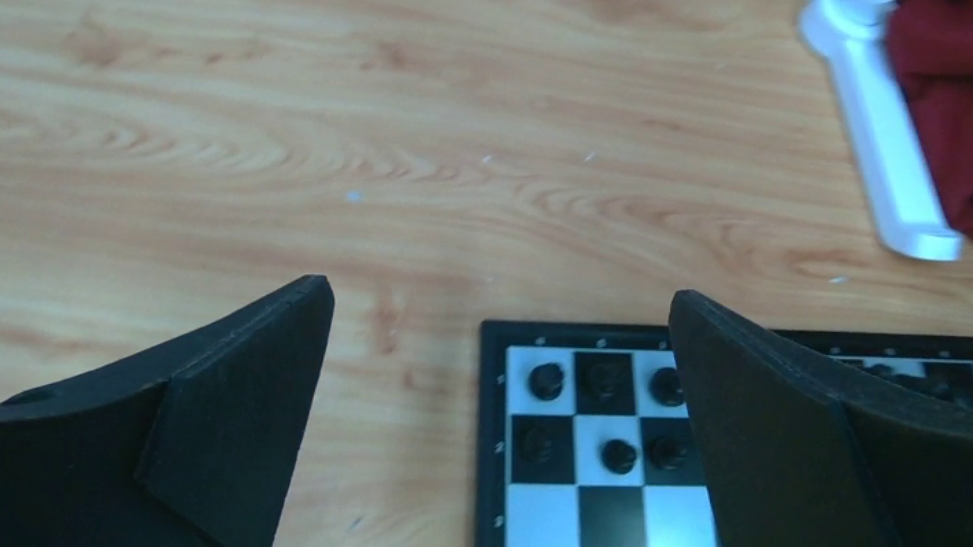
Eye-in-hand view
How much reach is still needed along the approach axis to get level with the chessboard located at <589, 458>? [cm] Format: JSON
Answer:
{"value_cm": 1.3}
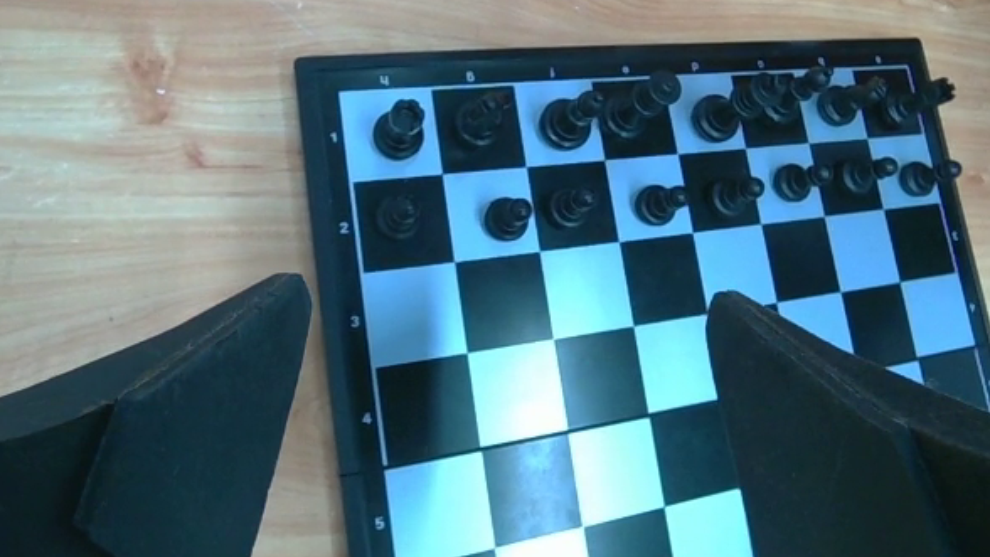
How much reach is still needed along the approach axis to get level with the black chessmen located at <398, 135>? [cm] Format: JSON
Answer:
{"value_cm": 9.0}
